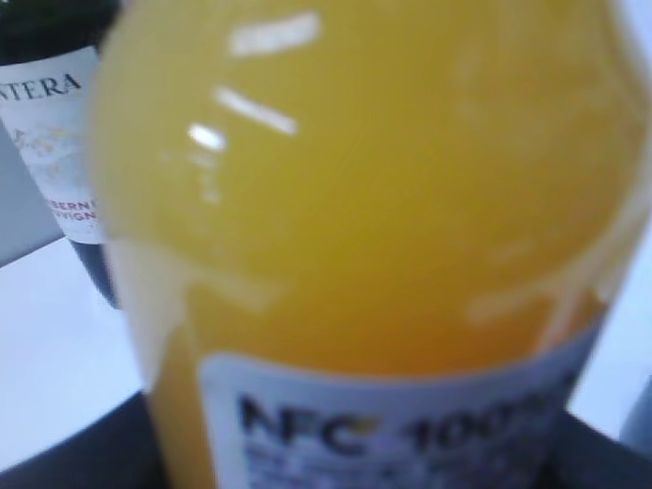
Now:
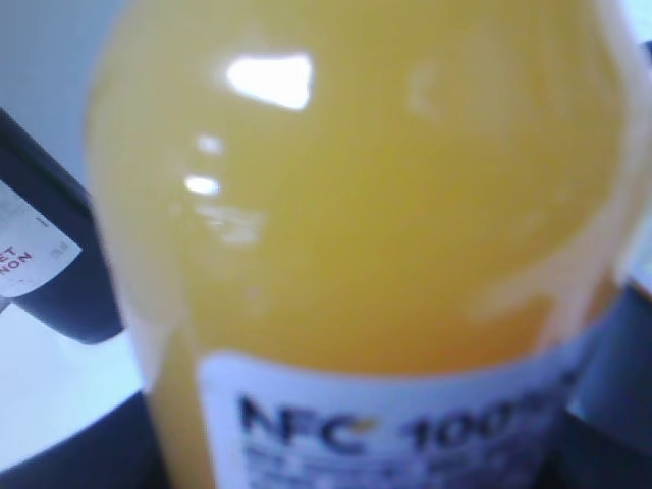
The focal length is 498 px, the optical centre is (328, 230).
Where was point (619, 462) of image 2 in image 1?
on the gripper
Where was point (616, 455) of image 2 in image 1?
on the gripper
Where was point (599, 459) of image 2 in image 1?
on the gripper
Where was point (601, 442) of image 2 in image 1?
on the gripper
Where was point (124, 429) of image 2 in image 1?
on the gripper
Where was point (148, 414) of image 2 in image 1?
on the gripper
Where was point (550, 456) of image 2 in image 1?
on the gripper
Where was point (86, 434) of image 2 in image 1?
on the gripper
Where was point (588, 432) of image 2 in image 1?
on the gripper
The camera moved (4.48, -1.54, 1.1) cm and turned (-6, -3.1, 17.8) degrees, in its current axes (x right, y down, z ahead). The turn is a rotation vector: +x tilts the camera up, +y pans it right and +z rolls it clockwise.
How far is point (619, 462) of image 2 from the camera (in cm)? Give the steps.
In image 1: it moves with the camera, so can't triangulate
Estimated depth ~ 6.8 cm
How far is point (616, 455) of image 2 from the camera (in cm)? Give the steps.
In image 1: it moves with the camera, so can't triangulate
Estimated depth ~ 7.0 cm
